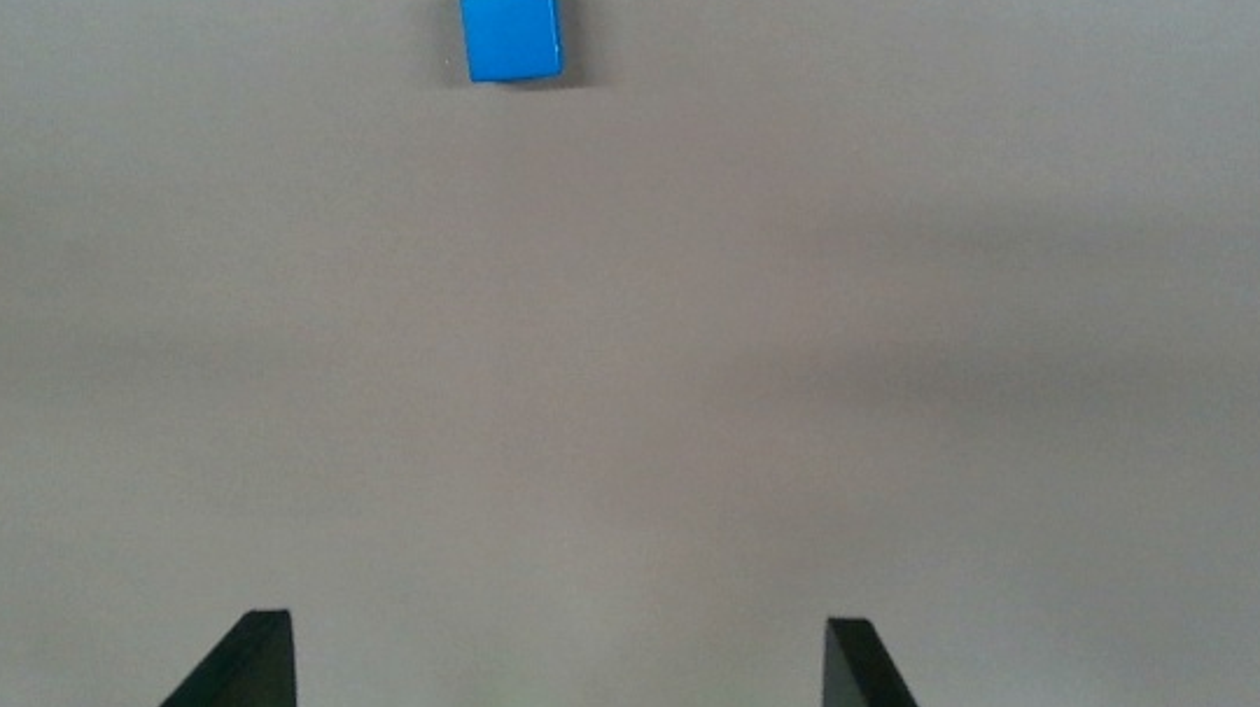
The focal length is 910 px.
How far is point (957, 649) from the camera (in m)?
0.678
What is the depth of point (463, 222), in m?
0.569
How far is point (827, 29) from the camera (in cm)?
53.2
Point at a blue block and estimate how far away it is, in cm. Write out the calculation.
Pixel: (512, 19)
Endpoints: (466, 37), (559, 27)
Apparent size = sqrt((559 - 466)^2 + (37 - 27)^2) = 94 px
True size ≈ 5.0 cm
Distance = focal length * true size / apparent size = 910 * 5.0 / 94 = 48.4 cm
